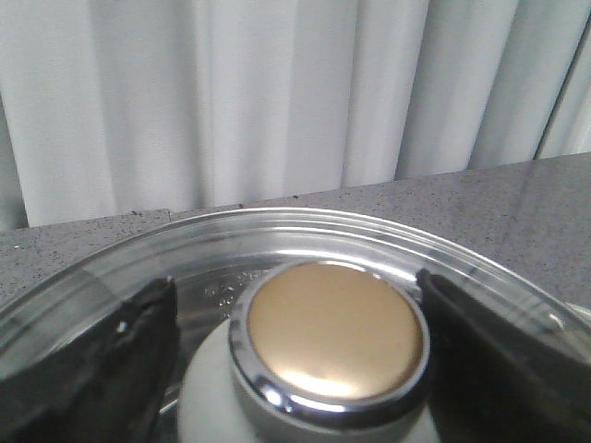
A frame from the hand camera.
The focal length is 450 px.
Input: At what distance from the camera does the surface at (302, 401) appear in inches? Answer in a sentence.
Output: I'd say 3.0 inches.
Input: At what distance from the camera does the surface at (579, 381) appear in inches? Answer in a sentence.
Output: I'd say 2.9 inches.
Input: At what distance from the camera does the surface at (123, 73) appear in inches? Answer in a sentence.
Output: I'd say 15.3 inches.
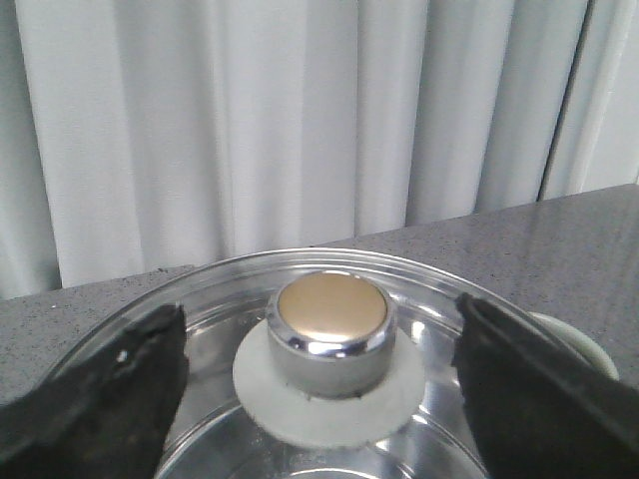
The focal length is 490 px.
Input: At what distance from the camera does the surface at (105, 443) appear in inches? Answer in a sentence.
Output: I'd say 2.8 inches.
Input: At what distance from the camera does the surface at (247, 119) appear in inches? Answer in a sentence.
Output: I'd say 19.6 inches.
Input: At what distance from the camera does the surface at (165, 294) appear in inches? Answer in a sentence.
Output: I'd say 10.4 inches.
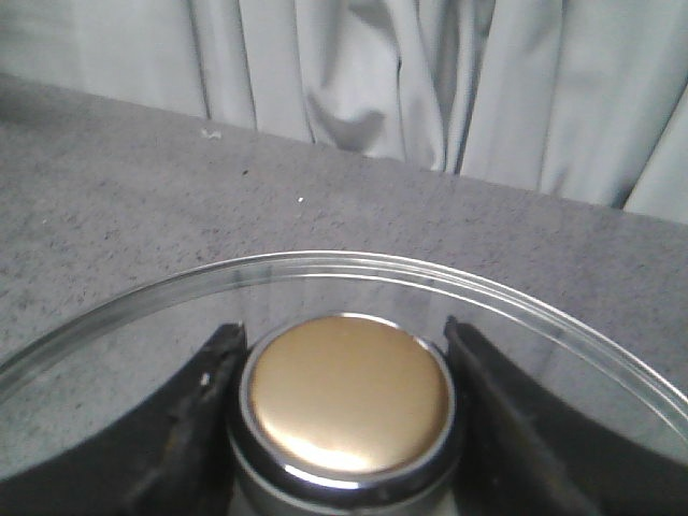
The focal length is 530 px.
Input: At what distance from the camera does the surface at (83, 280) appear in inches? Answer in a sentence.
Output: I'd say 15.6 inches.
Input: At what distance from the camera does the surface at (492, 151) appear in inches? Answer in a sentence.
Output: I'd say 20.7 inches.
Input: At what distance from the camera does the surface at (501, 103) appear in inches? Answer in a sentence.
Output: I'd say 19.3 inches.
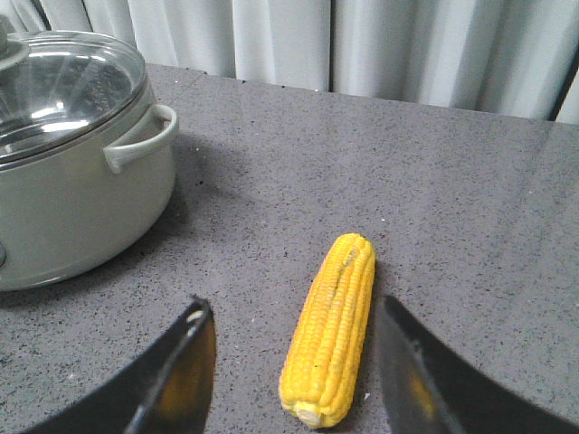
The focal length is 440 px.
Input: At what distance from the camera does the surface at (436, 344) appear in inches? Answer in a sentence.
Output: I'd say 3.4 inches.
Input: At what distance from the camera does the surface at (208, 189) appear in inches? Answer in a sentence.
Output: I'd say 19.2 inches.
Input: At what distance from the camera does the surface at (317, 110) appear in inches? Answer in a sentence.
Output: I'd say 24.0 inches.
